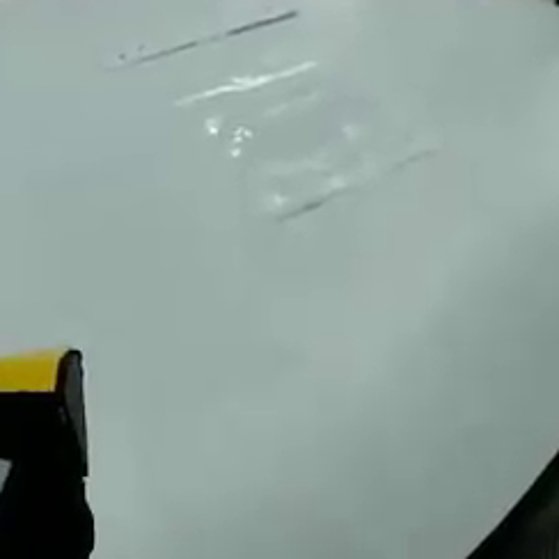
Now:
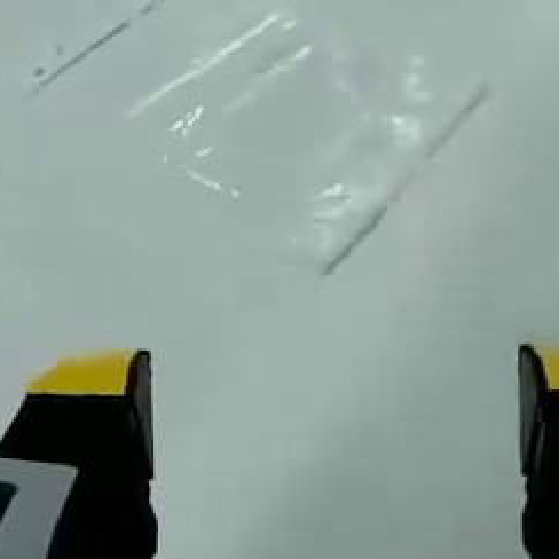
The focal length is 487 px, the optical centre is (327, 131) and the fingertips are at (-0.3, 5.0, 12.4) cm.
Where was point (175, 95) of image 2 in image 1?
[218, 99]
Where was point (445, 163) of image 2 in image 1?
[391, 188]
